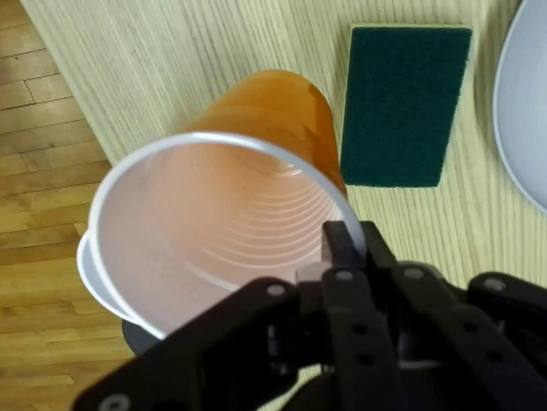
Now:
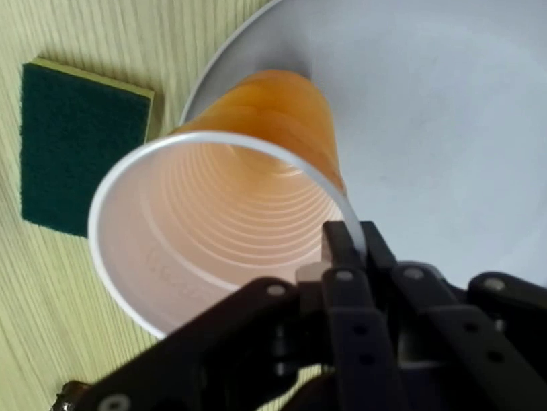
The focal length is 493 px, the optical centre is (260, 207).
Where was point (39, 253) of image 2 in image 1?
hidden
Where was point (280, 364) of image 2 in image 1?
on the gripper
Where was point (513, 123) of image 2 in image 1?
out of view
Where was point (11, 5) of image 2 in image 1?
out of view
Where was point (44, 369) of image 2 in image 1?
hidden
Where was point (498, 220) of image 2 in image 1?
out of view
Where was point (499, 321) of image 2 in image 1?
on the gripper
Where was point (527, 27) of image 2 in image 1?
out of view
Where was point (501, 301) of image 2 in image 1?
on the gripper
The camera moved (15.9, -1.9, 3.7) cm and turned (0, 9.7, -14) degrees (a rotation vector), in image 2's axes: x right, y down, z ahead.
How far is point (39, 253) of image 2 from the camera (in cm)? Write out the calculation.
Match in image 1: hidden, so can't triangulate
Depth: about 36.7 cm
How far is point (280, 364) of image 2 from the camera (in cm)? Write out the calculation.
Match in image 1: it moves with the camera, so can't triangulate
Depth: about 12.4 cm
